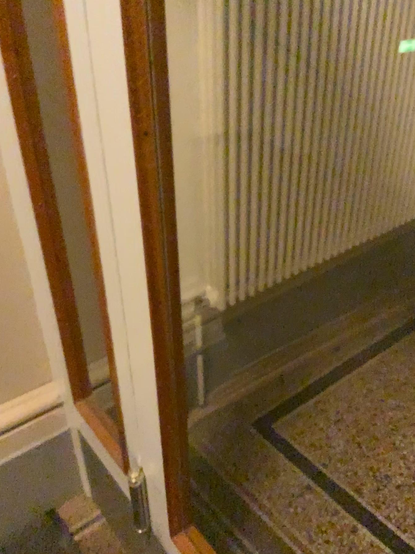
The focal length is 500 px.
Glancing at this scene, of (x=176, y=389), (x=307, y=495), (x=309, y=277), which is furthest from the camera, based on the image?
(x=309, y=277)

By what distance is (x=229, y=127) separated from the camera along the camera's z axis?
1.47 m

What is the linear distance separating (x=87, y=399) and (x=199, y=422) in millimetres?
624

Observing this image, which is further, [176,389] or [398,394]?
[398,394]

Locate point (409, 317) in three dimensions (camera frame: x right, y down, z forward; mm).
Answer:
(977, 195, 2421)

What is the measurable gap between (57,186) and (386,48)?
1271mm

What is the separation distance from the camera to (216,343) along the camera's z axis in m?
1.93

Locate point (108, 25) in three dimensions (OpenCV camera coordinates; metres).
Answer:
(-0.12, -0.30, 0.60)

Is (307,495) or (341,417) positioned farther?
(341,417)

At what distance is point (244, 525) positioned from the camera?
59.9 inches

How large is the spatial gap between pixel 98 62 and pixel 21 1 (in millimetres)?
519

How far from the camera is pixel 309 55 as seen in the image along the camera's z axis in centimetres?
154

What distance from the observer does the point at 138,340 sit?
2.84ft

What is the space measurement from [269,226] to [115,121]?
44.6 inches

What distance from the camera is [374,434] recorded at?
5.91ft

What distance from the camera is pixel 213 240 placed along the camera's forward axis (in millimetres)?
1624

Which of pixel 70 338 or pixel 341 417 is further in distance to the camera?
pixel 341 417

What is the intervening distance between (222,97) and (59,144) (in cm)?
49

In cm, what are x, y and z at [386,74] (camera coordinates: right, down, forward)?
(66, -74, 181)

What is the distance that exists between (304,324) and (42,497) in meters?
1.28

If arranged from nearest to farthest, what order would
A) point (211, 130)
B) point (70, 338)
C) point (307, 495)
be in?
1. point (70, 338)
2. point (211, 130)
3. point (307, 495)

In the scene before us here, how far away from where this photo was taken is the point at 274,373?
210cm

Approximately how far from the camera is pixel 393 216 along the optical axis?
227 centimetres
